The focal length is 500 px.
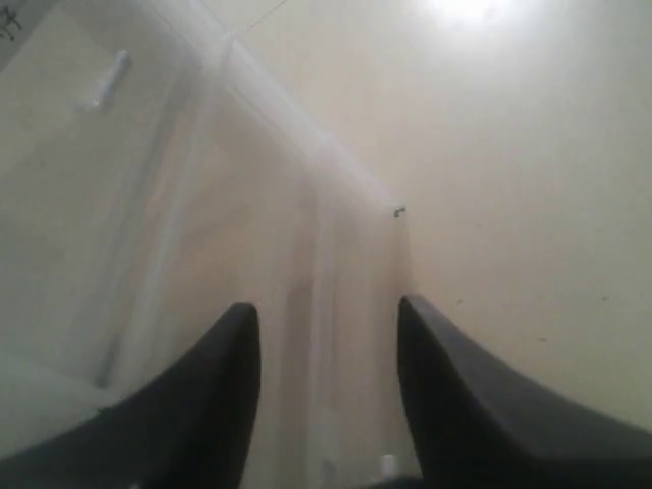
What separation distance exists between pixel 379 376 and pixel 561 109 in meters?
0.17

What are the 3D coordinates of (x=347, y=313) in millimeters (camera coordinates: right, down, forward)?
(14, 53, 291)

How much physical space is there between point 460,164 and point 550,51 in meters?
0.09

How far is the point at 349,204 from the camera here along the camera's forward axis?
1.127 ft

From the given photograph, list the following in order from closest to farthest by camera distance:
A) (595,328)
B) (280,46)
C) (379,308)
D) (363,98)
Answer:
(595,328) < (379,308) < (363,98) < (280,46)

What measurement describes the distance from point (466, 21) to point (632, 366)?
27.7 centimetres

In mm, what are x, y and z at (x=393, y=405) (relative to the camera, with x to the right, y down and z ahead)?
(33, 88, 240)

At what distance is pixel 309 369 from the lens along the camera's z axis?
0.939 feet

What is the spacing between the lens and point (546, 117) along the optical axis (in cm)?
27.9

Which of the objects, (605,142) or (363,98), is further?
(363,98)

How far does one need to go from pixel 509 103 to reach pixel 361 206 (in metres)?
0.11

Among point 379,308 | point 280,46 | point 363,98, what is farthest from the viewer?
point 280,46

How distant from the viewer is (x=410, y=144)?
33.9cm

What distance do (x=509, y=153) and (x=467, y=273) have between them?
7.6 cm

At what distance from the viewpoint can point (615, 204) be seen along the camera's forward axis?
22.7cm

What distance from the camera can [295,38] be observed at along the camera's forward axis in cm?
56.7

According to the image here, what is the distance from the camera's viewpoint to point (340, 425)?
9.98 inches

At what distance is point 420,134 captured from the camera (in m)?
0.34

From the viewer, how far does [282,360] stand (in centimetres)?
30.1

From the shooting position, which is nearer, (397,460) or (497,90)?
(397,460)

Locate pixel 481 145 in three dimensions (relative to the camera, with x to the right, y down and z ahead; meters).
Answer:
(0.093, -0.045, 0.298)

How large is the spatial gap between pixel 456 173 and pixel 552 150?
5.4 cm
